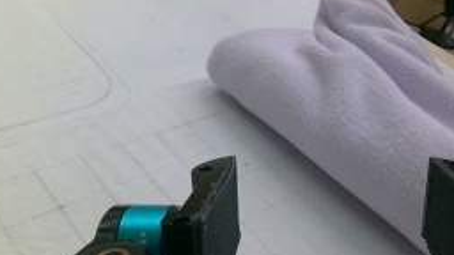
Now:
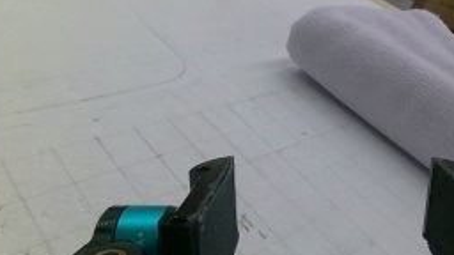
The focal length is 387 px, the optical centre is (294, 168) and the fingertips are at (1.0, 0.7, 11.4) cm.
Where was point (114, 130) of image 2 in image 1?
[6, 175]
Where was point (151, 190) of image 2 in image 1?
out of view
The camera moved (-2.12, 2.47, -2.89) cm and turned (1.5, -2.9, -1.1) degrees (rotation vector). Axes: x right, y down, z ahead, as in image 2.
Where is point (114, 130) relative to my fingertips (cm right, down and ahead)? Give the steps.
In image 1: (6, 175)
Lens distortion: small
Without the rotation = (6, 175) rotated by (-1.5, 2.9, 1.1) degrees = (35, 180)
Parallax in x = 35 - 114 = -79 px
Pixels from centre = 35 - 294 = -259 px
Depth = (focal length * move right - pixels from centre * move ahead) / parallax = (387 * (-2.12) - (-259) * (-2.89)) / (-79) = (-820.44 - 748.51) / (-79) = -1568.95 / (-79) = 19.9 cm
Right of the camera = (x - centre x) * depth / focal length = (114 - 294) * 19.9 / 387 = -9.3 cm
Down from the camera = (y - centre y) * depth / focal length = (130 - 168) * 19.9 / 387 = -2.0 cm
From the fingertips = (right, down, depth) - fingertips = (-9.3, -2.0, 19.9) - (1.0, 0.7, 11.4) = (-10.3, -2.7, 8.5) cm
Between the fingers? no
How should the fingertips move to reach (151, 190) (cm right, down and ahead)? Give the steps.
In image 1: out of view, so can't triangulate
Estimated depth ≈ 17.3 cm
Right of the camera = (x - centre x) * depth / focal length = (151 - 294) * 17.3 / 387 = -6.4 cm
Down from the camera = (y - centre y) * depth / focal length = (190 - 168) * 17.3 / 387 = 1.0 cm
From the fingertips = (right, down, depth) - fingertips = (-6.4, 1.0, 17.3) - (1.0, 0.7, 11.4) = (-7.4, 0.3, 5.9) cm
Between the fingers? no
